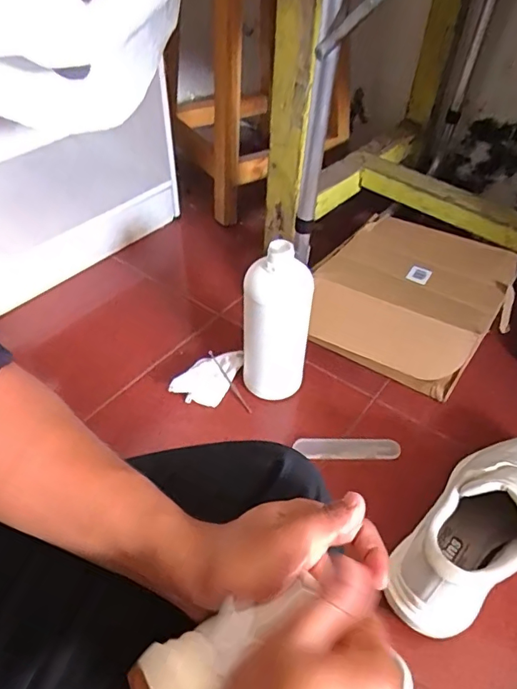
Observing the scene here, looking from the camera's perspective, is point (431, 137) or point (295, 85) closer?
point (295, 85)

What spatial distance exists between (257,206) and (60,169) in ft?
1.249

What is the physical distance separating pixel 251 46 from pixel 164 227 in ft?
1.740

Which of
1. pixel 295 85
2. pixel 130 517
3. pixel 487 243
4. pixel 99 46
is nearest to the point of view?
pixel 130 517

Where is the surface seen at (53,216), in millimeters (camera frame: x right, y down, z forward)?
(-386, -235, 961)

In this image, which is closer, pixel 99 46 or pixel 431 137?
pixel 99 46

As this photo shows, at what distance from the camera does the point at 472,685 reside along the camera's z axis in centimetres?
44.3

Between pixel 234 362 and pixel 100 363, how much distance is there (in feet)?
0.694

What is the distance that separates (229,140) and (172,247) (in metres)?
0.238

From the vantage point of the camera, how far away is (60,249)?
3.122 feet

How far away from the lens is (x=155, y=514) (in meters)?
0.284

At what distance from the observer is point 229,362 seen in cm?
72.5

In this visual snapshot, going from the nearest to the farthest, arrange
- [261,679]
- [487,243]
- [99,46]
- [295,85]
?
[261,679], [99,46], [295,85], [487,243]

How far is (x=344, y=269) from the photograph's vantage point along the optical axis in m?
0.765

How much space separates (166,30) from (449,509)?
2.323ft

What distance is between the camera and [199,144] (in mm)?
1059

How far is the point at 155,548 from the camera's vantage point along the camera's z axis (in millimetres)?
275

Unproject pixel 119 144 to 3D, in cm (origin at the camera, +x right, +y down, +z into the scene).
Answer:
(-26.5, -37.3, 98.7)

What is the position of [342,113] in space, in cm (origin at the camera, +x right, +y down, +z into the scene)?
(17.3, -46.2, 105.2)

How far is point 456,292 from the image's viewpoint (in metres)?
0.721

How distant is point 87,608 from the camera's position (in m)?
0.332
